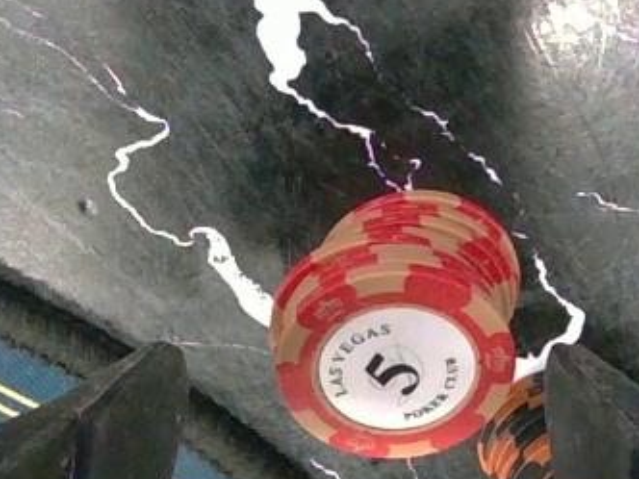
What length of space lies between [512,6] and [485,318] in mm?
52

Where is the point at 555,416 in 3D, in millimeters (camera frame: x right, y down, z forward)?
(39, 29, 133)

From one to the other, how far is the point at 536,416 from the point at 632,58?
7.2 centimetres

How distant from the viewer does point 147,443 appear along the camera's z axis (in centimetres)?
12.8

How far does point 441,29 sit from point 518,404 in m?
0.080

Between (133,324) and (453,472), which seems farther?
(453,472)

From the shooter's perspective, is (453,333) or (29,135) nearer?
(453,333)

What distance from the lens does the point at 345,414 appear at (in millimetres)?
136

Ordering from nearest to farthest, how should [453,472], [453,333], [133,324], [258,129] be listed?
[453,333] → [258,129] → [133,324] → [453,472]

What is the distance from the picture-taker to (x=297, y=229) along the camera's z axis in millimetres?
159

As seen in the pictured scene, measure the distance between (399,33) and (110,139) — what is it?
0.054 metres

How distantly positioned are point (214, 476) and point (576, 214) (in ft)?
0.317

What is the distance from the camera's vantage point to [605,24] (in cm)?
13.6

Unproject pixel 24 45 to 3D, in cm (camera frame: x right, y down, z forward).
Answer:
(-4.8, -3.2, 14.3)

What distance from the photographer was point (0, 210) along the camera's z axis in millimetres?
159

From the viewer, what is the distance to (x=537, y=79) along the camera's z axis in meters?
0.142

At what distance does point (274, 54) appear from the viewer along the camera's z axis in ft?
0.467

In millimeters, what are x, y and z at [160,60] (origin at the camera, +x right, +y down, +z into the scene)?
(-26, -30, 144)

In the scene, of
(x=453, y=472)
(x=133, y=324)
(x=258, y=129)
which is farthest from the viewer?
(x=453, y=472)

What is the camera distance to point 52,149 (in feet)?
0.501

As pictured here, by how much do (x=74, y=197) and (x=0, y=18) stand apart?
0.033m

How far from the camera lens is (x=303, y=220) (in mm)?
158

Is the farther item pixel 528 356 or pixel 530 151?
pixel 528 356
